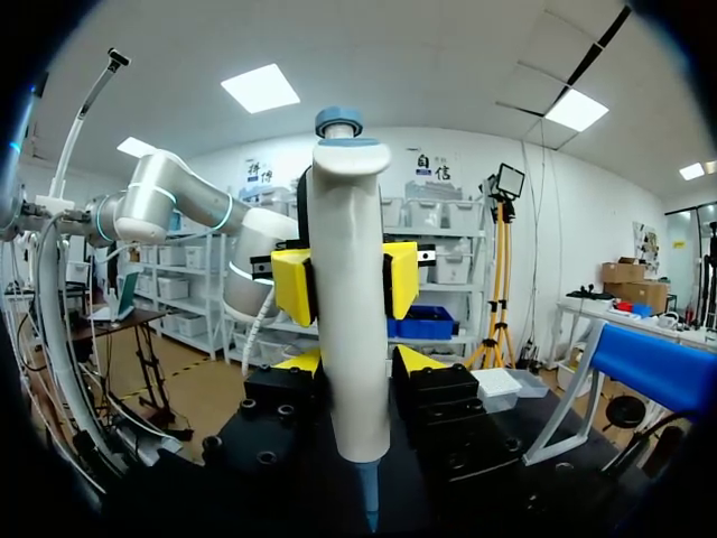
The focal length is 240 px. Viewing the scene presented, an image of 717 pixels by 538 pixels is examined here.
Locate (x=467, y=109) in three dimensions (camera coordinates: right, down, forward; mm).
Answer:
(1034, -1512, 1815)

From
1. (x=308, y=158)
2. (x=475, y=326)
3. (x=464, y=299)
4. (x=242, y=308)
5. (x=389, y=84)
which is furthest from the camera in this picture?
(x=308, y=158)

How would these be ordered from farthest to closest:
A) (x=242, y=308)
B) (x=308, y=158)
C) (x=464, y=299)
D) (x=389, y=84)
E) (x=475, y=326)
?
(x=308, y=158) → (x=464, y=299) → (x=475, y=326) → (x=389, y=84) → (x=242, y=308)

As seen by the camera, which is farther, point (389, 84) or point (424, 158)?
point (424, 158)

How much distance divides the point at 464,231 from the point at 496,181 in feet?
1.579

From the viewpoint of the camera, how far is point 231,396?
144.5 centimetres

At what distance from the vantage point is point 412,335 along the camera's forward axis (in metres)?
1.688

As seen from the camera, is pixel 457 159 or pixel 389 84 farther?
pixel 457 159

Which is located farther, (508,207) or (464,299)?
(464,299)

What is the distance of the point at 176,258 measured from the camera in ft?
7.450

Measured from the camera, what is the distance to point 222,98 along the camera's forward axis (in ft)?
5.224

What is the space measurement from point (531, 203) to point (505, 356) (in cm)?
171.3

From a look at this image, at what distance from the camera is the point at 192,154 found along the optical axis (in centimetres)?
260.2

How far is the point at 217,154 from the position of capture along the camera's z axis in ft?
8.657

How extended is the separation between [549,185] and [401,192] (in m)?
1.874

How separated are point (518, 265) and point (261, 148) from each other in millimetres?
3291

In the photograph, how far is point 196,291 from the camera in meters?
2.582

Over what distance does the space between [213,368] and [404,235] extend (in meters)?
2.264

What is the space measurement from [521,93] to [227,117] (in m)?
2.984

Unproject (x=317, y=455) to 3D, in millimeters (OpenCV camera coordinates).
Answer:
(-82, 347, 312)

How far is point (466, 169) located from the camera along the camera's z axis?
2214mm

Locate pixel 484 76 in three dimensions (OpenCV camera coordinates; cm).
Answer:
(99.4, -151.8, 129.4)

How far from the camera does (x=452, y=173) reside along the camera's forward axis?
7.331 ft
